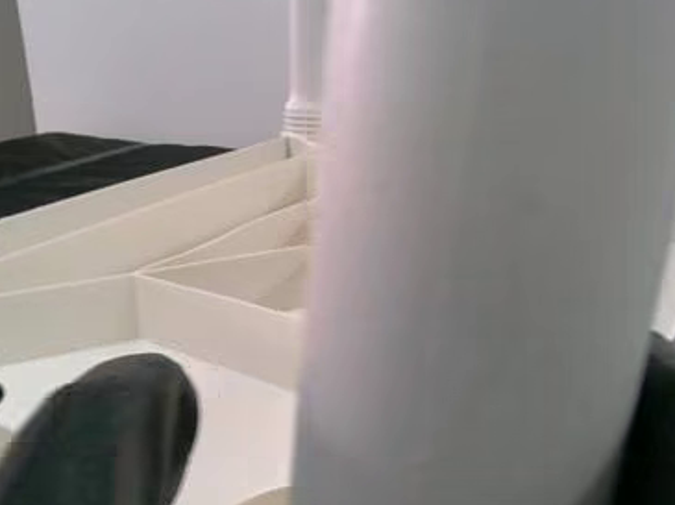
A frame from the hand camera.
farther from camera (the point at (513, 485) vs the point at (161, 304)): the point at (161, 304)
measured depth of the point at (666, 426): 7 cm
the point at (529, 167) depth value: 6 cm
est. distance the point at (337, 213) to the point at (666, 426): 4 cm
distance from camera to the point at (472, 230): 6 cm
